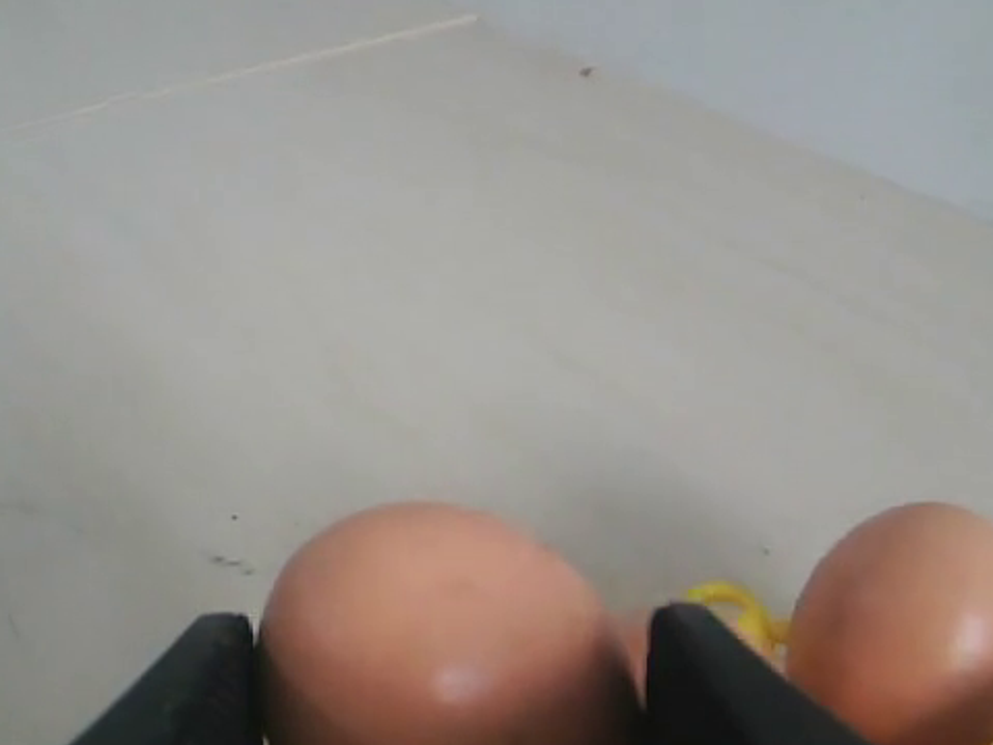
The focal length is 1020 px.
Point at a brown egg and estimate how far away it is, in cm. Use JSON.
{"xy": [450, 700], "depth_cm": 10.2}
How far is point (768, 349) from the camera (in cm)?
36.5
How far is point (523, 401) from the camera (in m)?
0.346
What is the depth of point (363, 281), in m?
0.411
